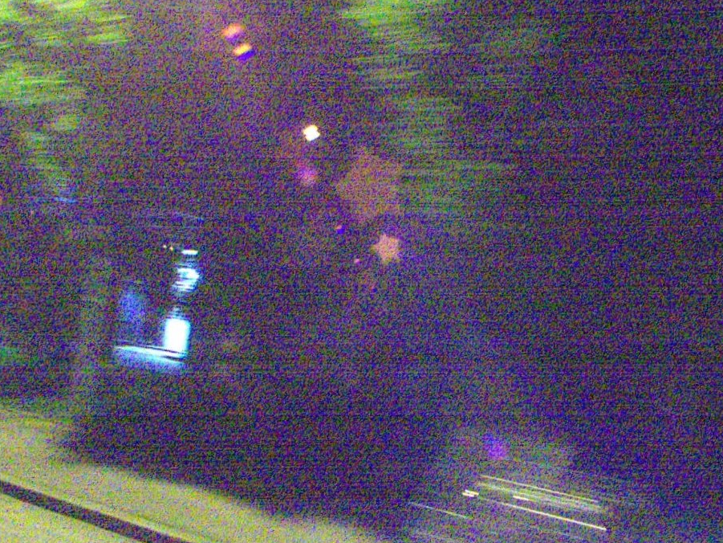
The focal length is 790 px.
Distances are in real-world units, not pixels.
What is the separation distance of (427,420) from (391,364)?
10.0 meters

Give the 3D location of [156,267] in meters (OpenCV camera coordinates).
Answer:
(-2.45, -0.03, 9.74)

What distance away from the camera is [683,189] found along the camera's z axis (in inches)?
245

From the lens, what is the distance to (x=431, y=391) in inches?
527

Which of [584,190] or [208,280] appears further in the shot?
[208,280]

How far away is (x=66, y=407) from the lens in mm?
11039

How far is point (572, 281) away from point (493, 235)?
808 mm

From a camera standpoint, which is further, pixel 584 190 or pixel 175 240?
pixel 175 240

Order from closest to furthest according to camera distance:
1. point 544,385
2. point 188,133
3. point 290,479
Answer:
point 544,385 < point 290,479 < point 188,133

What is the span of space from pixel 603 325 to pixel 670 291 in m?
0.68

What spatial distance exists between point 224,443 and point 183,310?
172 centimetres

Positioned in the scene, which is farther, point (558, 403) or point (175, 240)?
point (175, 240)

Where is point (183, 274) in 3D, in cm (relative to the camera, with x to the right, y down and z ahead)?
(-239, 5, 1090)

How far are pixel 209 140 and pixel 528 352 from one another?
411 cm

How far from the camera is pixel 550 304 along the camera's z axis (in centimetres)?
686

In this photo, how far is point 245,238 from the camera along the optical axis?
951 cm

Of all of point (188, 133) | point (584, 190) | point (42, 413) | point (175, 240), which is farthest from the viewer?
point (42, 413)

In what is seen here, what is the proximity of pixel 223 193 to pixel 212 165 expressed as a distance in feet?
1.14

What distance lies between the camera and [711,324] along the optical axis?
6883 mm

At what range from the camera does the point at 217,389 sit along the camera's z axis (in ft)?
45.5

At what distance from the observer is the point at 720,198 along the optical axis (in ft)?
23.7

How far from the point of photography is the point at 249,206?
919 centimetres

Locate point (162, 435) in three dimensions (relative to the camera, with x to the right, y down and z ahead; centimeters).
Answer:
(-240, 191, 957)
